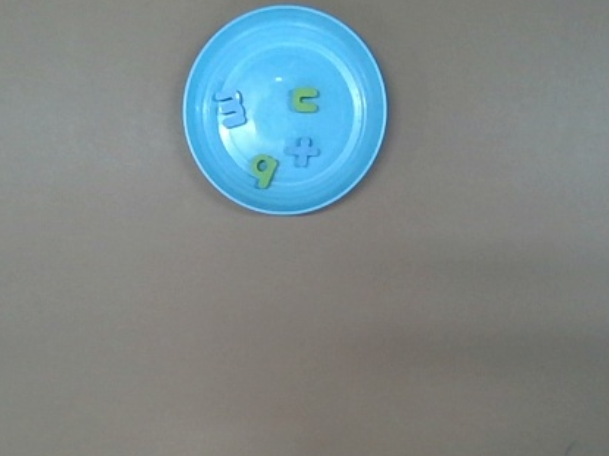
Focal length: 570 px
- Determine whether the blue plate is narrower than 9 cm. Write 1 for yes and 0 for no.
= 0
